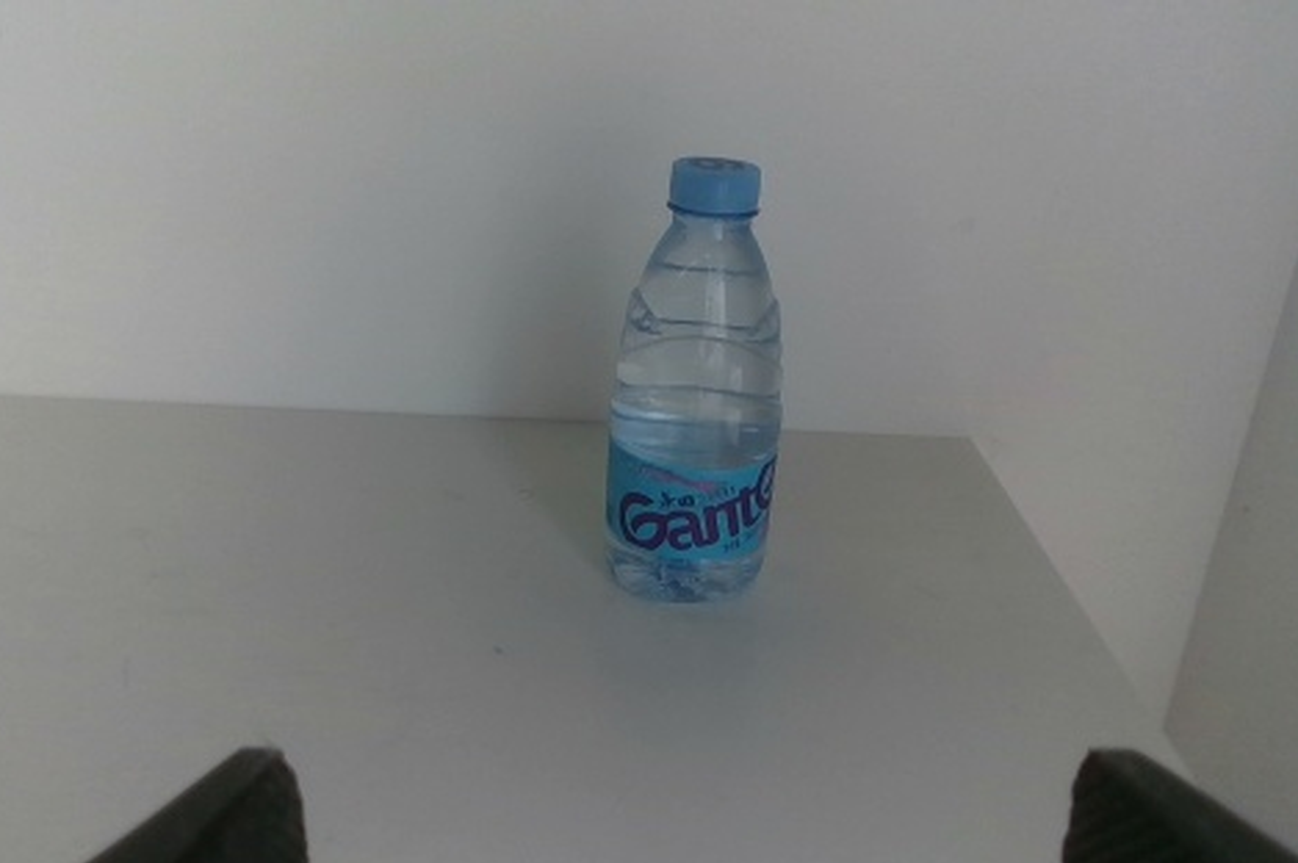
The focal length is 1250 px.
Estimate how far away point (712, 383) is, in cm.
47.2
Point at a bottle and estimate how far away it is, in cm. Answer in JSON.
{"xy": [696, 391], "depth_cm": 47.2}
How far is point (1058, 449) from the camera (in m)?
0.69
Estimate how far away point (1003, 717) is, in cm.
45.7
